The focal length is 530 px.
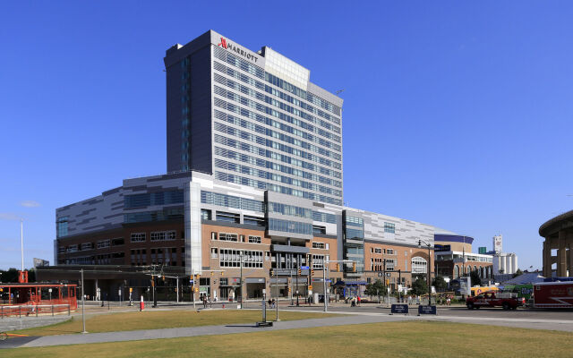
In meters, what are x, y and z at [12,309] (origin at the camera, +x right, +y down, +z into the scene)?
(-26.37, 12.52, 51.06)

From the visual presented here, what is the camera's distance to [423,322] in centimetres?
4628

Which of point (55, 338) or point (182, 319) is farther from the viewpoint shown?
point (182, 319)

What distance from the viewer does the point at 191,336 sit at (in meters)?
37.7

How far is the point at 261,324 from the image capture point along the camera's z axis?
44.7m

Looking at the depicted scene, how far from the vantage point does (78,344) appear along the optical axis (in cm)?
3425

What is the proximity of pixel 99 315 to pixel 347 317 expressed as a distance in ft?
99.1

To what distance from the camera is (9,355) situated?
2895 cm

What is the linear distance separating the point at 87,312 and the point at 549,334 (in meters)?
56.0

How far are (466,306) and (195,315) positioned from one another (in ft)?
113

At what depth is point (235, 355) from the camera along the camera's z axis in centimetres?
2681

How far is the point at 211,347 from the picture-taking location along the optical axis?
1193 inches

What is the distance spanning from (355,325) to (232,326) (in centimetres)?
1052

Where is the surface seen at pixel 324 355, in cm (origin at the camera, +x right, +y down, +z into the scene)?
(190, 885, 2659)

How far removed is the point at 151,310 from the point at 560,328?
55.1 meters

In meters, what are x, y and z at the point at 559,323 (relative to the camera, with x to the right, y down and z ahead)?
(22.06, 11.70, 43.00)

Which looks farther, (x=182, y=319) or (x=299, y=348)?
(x=182, y=319)

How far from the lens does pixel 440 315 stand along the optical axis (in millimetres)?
56656

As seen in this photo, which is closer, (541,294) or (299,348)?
(299,348)

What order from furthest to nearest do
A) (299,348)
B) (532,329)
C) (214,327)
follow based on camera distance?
(214,327), (532,329), (299,348)

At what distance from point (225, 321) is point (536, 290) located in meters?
38.5

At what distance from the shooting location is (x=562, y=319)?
1839 inches

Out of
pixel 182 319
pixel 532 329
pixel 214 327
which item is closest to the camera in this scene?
pixel 532 329
